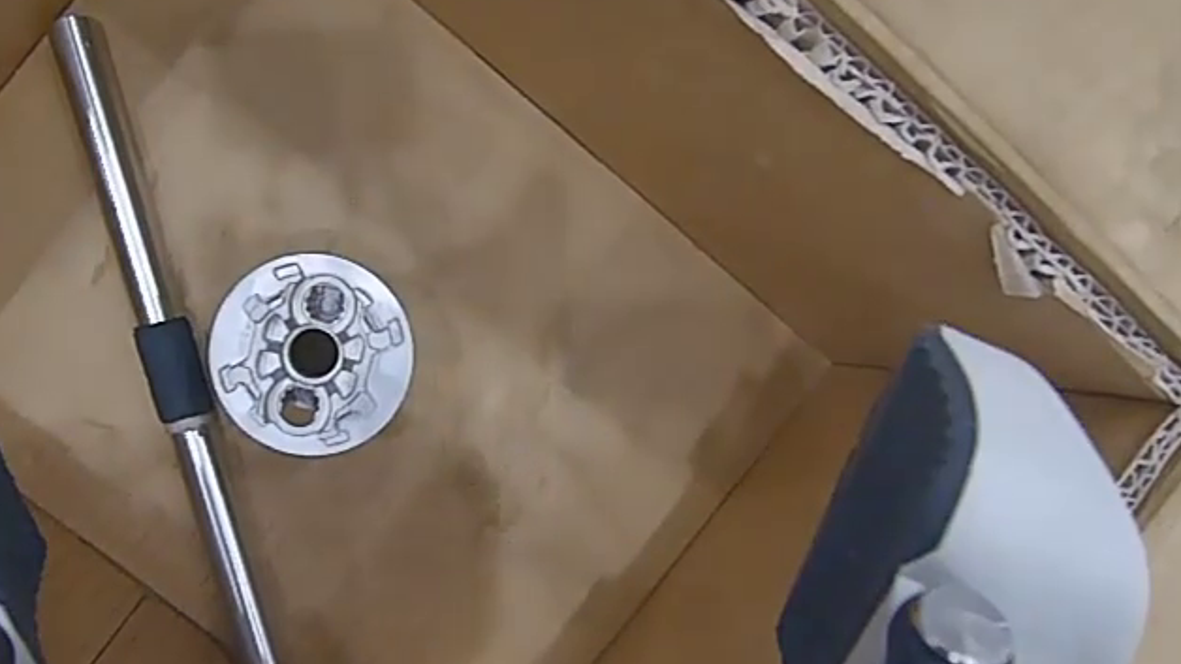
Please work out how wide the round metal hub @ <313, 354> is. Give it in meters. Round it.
0.06

